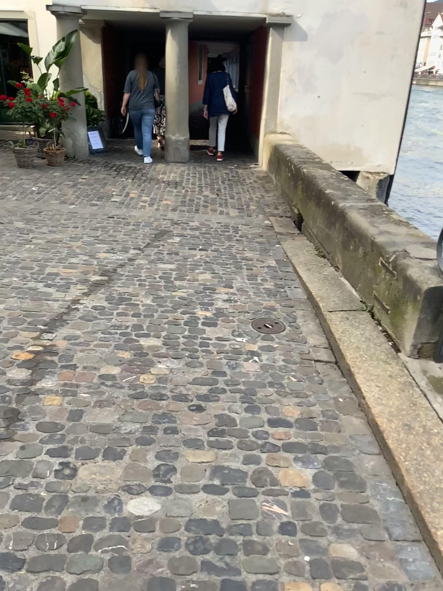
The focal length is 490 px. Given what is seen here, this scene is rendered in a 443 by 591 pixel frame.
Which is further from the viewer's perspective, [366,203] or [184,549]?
[366,203]

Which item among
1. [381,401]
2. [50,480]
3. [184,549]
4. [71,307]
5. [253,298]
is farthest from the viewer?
[253,298]

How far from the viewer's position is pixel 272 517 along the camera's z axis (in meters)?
1.80

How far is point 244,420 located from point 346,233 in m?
1.93

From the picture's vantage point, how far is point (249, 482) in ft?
6.43

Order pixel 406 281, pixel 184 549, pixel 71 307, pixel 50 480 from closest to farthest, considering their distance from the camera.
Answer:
pixel 184 549 < pixel 50 480 < pixel 406 281 < pixel 71 307

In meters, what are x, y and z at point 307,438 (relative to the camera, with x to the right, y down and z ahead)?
(0.40, 0.69, 2.24)

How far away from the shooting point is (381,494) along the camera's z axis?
1962mm

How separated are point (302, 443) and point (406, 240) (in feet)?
5.82

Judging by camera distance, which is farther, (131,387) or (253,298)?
(253,298)

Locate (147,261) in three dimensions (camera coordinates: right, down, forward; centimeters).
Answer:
(-62, -24, 419)

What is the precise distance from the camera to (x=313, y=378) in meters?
2.72

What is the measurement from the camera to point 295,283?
3949 millimetres

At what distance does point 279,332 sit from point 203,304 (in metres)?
0.61

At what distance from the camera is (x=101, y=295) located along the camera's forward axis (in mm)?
3486

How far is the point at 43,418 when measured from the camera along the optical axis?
2.23m

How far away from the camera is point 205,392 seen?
2518mm

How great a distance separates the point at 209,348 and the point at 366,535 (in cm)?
141

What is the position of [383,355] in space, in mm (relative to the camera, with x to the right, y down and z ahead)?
(931, 381, 2803)

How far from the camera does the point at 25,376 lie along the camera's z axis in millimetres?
2521

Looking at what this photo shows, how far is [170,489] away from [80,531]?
358mm

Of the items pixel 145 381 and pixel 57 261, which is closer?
pixel 145 381

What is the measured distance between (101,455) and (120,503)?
0.28m
